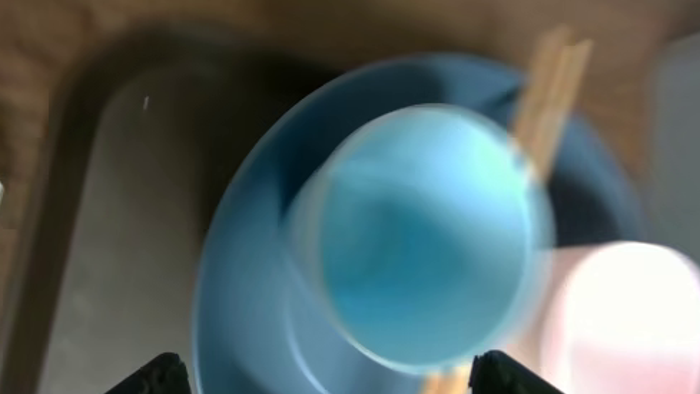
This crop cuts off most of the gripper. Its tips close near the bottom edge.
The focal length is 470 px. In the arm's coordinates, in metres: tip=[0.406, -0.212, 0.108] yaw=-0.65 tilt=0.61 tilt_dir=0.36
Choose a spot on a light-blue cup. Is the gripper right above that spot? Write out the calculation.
Light-blue cup: at (443, 278)
Going straight down, the gripper lands at: (239, 307)
Offset right in the image ≈ 0.068 m
Offset up in the image ≈ 0.014 m
Image right, in the arm's axes = (cos(yaw), sin(yaw)) = (cos(-0.65), sin(-0.65)) = (0.796, -0.605)
Image up, in the arm's axes = (-sin(yaw), cos(yaw)) = (0.605, 0.796)
Move = offset right × image right + offset up × image up = 0.068 × (0.796, -0.605) + 0.014 × (0.605, 0.796) = (0.063, -0.030) m
Target = tip + move = (0.406, -0.212) + (0.063, -0.030) = (0.469, -0.242) m
Distance to move = √(0.063² + (-0.030)²) = 0.070 m
Lined up (within 0.02 m)? 0.070 ≥ 0.02, so no
